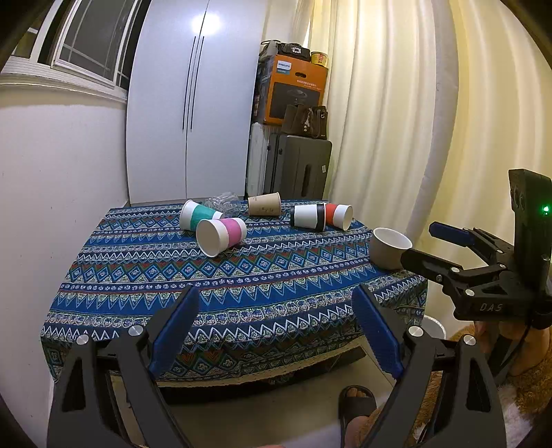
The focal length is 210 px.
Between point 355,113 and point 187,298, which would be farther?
point 355,113

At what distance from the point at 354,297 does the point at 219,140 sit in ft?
5.511

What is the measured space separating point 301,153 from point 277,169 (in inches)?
7.71

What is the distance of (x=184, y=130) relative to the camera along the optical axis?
138.5 cm

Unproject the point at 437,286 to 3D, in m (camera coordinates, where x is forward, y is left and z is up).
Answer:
(0.771, -0.751, -0.264)

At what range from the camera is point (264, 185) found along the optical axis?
1560 mm

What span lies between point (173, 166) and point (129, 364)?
5.623 ft

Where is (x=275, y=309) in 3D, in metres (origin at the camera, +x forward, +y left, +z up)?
(0.313, 0.002, -0.121)

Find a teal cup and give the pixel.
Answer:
(197,214)

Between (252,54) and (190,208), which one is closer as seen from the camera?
(190,208)

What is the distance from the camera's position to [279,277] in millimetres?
386

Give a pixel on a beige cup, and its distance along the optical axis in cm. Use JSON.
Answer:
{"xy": [389, 247], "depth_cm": 40.2}

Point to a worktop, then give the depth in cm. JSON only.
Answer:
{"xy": [242, 276], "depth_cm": 37.6}

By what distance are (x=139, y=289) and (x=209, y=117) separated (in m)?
1.502

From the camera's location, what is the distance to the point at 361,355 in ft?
2.000

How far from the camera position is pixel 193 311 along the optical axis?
103 millimetres

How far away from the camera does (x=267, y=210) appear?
59.4cm

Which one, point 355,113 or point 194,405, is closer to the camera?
point 194,405

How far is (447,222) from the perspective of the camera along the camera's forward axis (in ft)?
2.326

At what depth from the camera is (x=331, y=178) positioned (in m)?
1.443
